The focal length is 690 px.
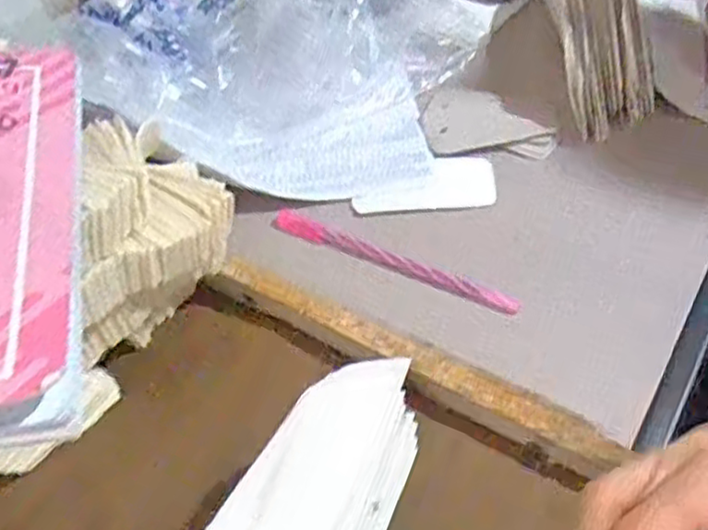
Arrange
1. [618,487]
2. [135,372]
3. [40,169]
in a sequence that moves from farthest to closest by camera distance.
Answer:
[135,372], [40,169], [618,487]

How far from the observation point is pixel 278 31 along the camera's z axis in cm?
56.5

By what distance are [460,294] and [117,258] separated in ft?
0.658

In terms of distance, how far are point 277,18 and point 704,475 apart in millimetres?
463

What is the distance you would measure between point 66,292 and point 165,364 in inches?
5.90

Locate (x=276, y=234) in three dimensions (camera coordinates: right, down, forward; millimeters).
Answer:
(-53, -21, 487)

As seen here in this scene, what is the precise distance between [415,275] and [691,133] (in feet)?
0.865

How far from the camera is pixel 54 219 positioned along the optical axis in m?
0.334

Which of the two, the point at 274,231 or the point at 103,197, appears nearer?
the point at 103,197

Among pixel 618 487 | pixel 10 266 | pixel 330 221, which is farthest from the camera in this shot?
pixel 330 221

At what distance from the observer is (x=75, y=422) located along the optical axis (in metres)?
0.274

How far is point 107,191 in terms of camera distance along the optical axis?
361mm

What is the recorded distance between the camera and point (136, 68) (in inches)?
20.00

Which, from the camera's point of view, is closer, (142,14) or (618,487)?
(618,487)

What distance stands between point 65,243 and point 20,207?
31mm

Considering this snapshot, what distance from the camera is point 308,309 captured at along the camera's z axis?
1.415ft

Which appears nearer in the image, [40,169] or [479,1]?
[40,169]

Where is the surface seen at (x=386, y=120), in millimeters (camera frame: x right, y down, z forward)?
(26, -116, 551)

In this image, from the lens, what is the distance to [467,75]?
1.915 ft

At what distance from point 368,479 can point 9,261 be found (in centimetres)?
18.7

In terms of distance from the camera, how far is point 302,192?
1.655 ft

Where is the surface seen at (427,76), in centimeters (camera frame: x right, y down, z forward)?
(6.3, -16.1, 58.3)

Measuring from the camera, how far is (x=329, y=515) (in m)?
0.320
